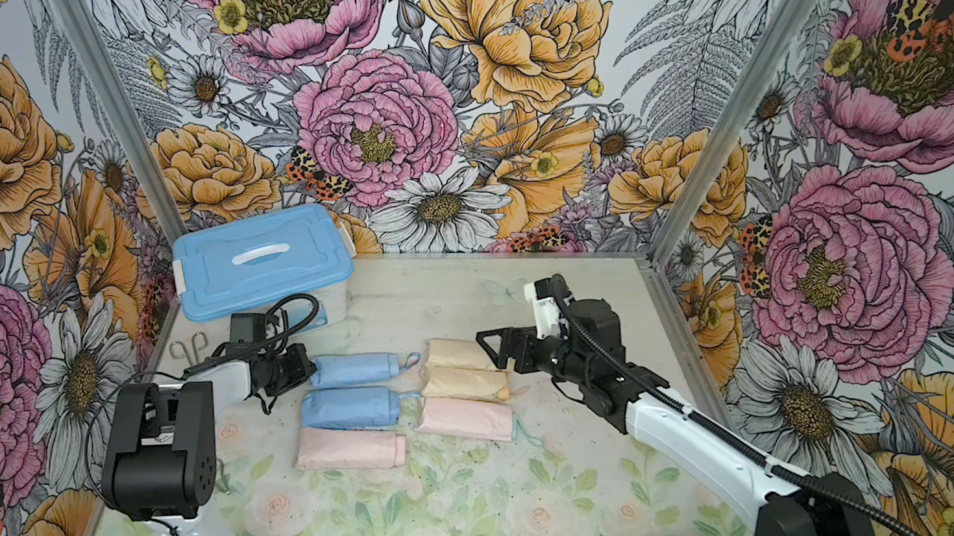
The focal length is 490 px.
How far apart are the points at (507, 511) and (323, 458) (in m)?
0.332
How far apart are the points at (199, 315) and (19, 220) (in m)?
0.295
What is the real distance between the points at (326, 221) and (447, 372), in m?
0.412
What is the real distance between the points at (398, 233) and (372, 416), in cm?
49.4
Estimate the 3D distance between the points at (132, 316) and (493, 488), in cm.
80.6
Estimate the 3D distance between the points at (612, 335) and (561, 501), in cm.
37.7
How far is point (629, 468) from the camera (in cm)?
89.9
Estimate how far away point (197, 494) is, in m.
0.490
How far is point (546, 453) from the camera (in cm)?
91.7
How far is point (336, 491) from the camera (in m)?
0.873
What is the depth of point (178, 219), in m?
1.165
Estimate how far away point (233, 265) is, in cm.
97.9
